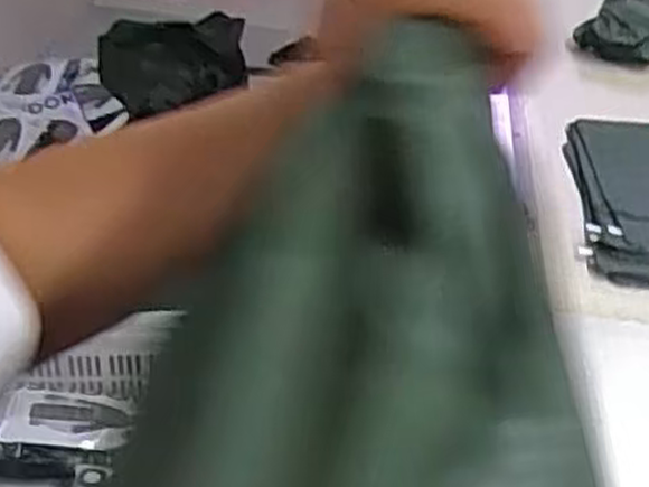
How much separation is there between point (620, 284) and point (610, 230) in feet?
0.230

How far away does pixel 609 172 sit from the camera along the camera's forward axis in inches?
42.70

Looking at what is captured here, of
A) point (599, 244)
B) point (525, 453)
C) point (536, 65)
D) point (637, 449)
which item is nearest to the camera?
point (525, 453)

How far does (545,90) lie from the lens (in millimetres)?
1333

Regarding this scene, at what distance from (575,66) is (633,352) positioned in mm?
618

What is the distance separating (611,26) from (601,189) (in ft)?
1.339

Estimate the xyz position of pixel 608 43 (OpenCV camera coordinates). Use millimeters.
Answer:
(440, -310, 1350)

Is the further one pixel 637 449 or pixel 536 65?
pixel 637 449

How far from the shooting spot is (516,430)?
19.6 centimetres

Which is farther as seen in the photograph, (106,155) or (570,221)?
(570,221)

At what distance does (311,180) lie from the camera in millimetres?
202

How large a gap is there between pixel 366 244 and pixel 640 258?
858 mm

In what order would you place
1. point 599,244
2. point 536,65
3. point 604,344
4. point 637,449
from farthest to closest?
point 599,244 → point 604,344 → point 637,449 → point 536,65

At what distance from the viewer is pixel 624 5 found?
1.393 m

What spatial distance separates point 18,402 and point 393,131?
1191mm

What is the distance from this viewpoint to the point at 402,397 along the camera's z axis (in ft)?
0.532

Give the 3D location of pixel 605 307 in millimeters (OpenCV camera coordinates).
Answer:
(294, 67, 905)

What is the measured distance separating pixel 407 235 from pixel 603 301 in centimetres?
78.1

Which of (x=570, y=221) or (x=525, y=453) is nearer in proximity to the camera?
(x=525, y=453)

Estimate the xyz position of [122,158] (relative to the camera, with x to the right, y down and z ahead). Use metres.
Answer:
(-0.084, -0.035, 0.371)

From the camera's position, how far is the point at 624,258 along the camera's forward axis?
96.2cm

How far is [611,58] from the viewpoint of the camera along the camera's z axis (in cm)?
135.5

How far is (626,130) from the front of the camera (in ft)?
3.858
